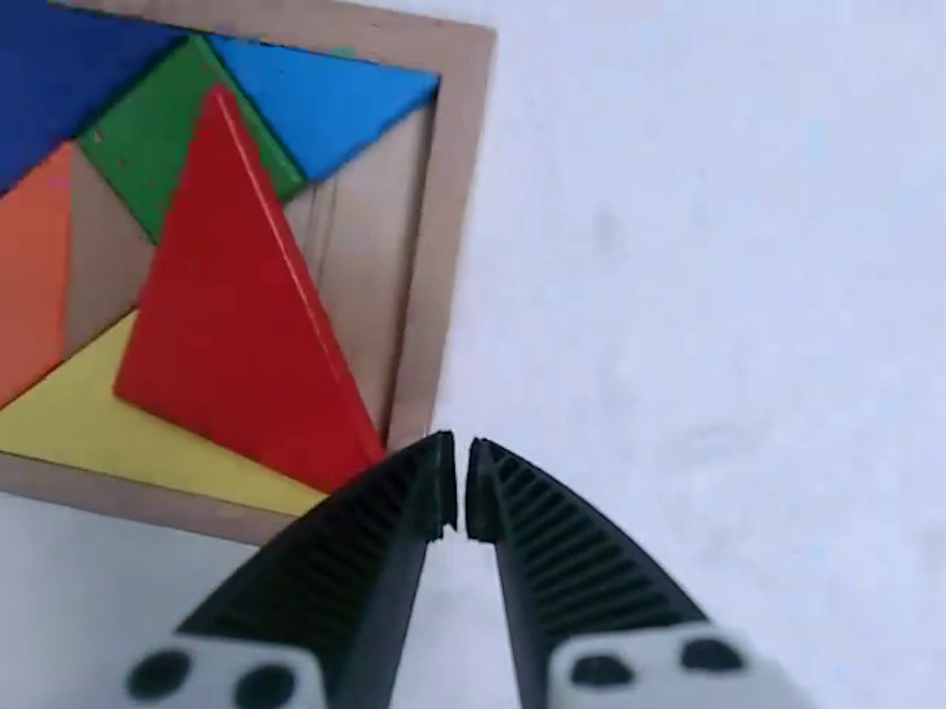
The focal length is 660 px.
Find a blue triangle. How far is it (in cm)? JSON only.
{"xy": [327, 104], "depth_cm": 13.7}
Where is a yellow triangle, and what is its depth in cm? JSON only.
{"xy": [67, 421], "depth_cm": 16.1}
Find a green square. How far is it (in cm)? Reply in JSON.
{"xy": [139, 144], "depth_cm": 14.4}
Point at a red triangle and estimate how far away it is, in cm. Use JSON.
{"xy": [234, 358], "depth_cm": 14.8}
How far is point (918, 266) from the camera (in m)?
0.141
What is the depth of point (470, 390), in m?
0.154
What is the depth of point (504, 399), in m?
0.154
